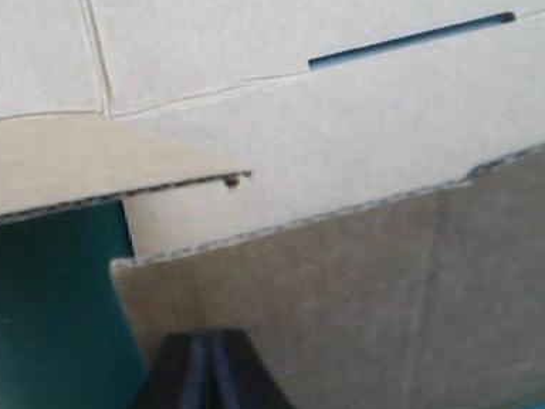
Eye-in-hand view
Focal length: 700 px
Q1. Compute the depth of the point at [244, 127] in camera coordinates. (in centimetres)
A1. approx. 18.4 cm

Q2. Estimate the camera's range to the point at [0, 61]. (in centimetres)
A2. approx. 18.1 cm

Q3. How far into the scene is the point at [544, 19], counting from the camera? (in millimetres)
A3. approx. 196 mm

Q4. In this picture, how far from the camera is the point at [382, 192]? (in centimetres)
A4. approx. 18.4 cm

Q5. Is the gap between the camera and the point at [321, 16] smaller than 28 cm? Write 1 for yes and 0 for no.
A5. 1

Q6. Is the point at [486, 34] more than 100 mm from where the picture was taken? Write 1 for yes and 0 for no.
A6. 1

